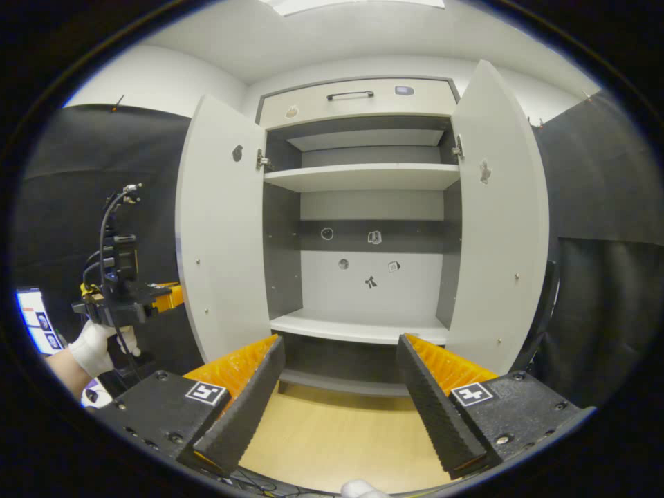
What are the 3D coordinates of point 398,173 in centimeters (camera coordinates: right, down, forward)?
(14.5, -19.1, 45.0)

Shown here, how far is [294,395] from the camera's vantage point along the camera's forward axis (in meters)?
0.637

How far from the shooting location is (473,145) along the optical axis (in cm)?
28.3

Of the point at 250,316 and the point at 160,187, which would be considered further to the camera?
the point at 160,187

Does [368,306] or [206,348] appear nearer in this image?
[206,348]

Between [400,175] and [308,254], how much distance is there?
0.490 metres

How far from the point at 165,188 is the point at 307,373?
1093 mm

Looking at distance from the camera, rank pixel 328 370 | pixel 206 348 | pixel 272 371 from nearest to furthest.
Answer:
pixel 272 371 → pixel 206 348 → pixel 328 370

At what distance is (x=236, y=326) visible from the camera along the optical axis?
17.06 inches

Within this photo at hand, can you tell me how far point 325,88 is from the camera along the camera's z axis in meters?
0.441

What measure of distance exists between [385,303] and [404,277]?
135mm

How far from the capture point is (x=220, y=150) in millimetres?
355

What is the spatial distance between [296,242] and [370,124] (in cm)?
50.7

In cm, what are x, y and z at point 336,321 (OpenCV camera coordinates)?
(1.3, 26.6, 67.7)

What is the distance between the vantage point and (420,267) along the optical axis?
743 millimetres

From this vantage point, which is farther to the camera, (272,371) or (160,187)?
(160,187)

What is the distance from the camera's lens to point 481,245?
302mm

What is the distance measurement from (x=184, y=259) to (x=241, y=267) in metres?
0.164

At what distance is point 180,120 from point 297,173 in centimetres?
101.9

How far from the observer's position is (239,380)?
0.085m

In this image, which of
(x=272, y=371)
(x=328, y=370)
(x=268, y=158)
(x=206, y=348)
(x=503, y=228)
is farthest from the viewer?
(x=328, y=370)

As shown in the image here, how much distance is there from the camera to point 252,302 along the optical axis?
1.657 ft

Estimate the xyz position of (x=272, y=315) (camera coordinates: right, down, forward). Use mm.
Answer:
(-177, 219, 609)
